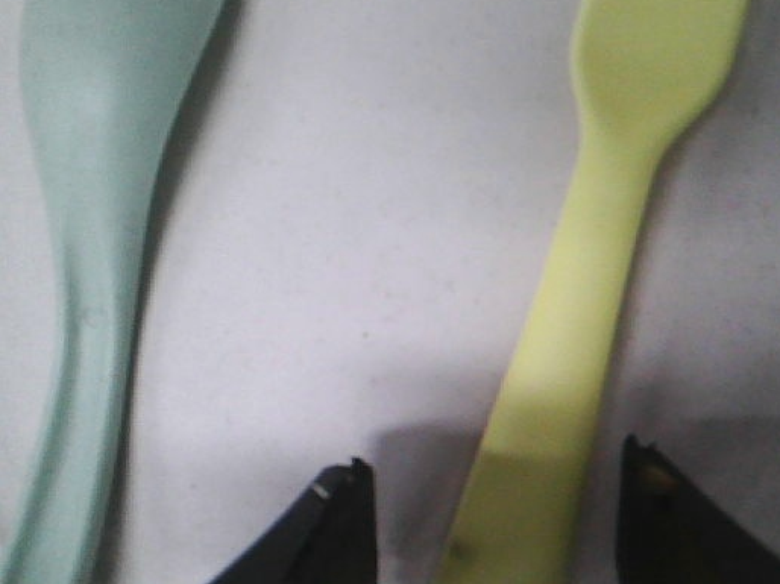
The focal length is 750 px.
To slide the pale-yellow plastic fork at (657, 32) away from the centre of the photo, which side of it should I push, right or left?
=> left
Switching this landscape shot to portrait by rotating it 90 degrees to the right, is the pale-yellow plastic fork at (657, 32) above or below the green spoon at (114, 37)?
=> below
